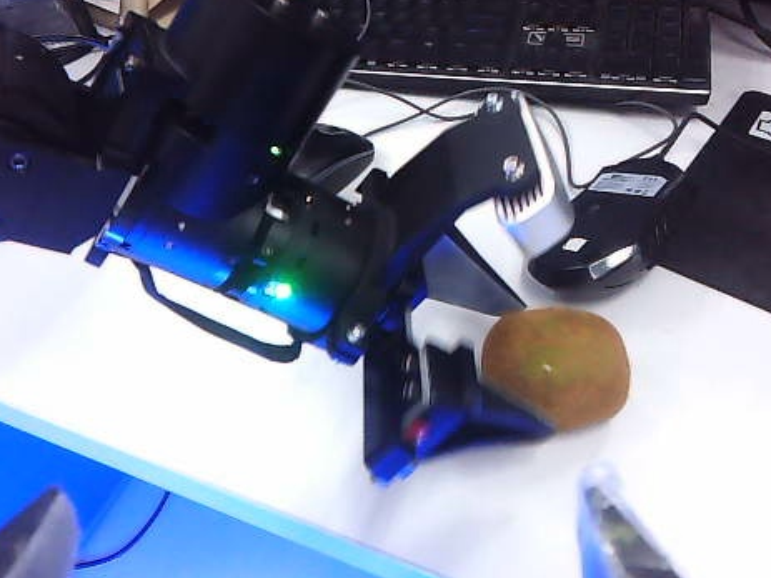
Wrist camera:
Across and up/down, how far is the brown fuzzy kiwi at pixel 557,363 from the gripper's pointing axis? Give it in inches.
3 in to the right, then 7 in down
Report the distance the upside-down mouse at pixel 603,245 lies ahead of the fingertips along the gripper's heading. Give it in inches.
11 in
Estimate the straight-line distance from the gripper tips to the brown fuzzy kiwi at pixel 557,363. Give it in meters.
0.27 m
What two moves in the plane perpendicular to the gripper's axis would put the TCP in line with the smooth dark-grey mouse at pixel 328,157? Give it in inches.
2 in to the left, then 6 in down
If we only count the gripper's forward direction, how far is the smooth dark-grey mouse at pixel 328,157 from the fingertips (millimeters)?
381 mm
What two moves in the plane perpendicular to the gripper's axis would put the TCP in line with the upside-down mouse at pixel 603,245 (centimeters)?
12 cm to the right, then 15 cm down
